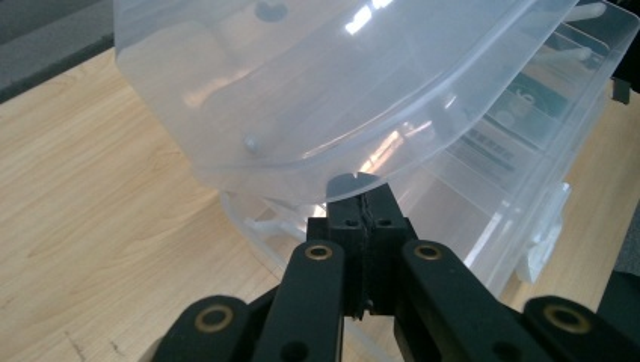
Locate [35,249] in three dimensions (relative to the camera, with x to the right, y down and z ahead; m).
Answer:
(-0.254, 0.061, 0.290)

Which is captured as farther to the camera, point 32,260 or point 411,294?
point 32,260

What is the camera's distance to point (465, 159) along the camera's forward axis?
361mm

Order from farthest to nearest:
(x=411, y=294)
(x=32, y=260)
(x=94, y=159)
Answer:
1. (x=94, y=159)
2. (x=32, y=260)
3. (x=411, y=294)

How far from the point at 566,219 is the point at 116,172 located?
0.472m

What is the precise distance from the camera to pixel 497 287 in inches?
11.88

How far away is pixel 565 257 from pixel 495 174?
0.104 m

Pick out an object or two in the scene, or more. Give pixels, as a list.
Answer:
- clear lid (316, 83)

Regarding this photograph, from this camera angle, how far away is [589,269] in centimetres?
31.7

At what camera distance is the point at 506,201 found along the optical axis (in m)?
0.340

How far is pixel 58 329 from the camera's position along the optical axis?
0.263 m

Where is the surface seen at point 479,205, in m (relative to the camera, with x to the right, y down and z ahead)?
(0.164, 0.025, 0.337)

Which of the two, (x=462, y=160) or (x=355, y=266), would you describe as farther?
(x=462, y=160)

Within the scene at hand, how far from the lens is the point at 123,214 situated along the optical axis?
0.313 metres

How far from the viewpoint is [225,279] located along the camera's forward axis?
0.957 feet

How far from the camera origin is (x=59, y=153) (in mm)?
338

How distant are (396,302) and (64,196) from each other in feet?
1.172

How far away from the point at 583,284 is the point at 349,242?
344mm
